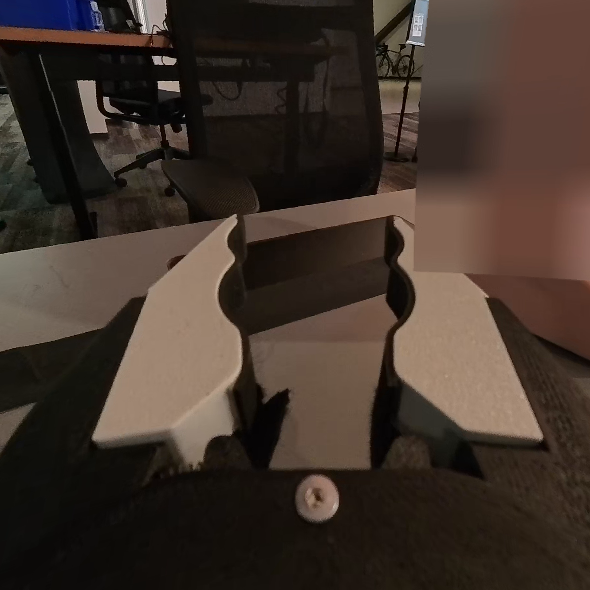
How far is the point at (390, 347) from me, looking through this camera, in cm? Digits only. 8
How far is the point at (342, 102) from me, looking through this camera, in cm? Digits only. 76
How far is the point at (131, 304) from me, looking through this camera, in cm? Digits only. 9
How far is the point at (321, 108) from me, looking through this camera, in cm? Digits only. 74
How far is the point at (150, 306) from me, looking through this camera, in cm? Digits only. 9
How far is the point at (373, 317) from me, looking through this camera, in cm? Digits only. 26
